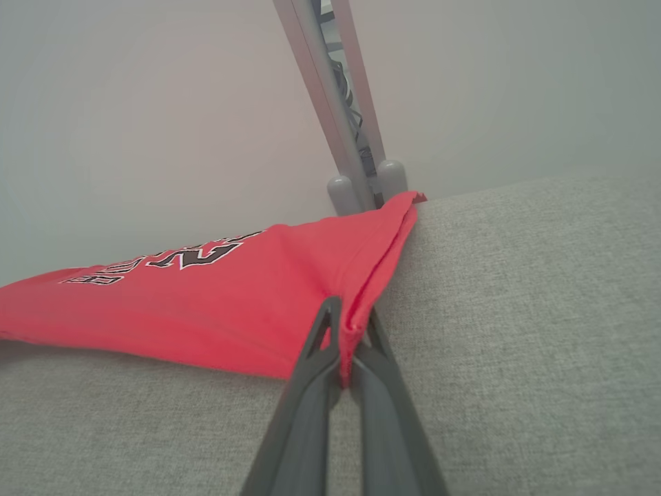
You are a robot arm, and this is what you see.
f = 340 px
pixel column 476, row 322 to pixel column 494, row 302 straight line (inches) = 0.5
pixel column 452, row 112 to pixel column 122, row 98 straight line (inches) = 16.9
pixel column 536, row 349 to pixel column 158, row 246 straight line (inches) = 26.2
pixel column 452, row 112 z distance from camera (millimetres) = 438
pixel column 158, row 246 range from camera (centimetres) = 65.2
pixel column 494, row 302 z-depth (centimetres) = 14.7
